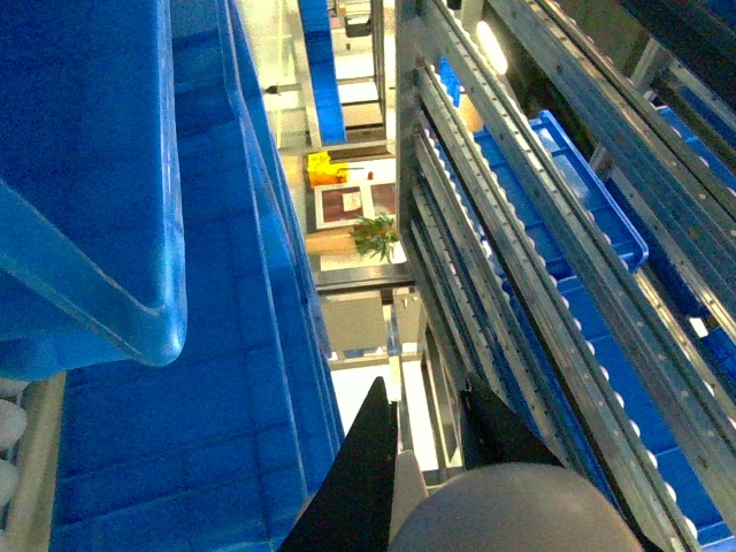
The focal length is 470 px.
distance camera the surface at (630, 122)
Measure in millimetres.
Close to 426 millimetres.
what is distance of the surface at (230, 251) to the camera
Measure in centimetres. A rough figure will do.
Around 41 centimetres.
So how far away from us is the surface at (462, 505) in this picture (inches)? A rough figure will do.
About 3 inches.
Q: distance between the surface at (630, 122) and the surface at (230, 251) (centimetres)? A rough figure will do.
About 39 centimetres apart.
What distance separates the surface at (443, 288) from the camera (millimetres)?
Estimated at 1202 millimetres.
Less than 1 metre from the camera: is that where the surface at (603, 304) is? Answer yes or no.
Yes
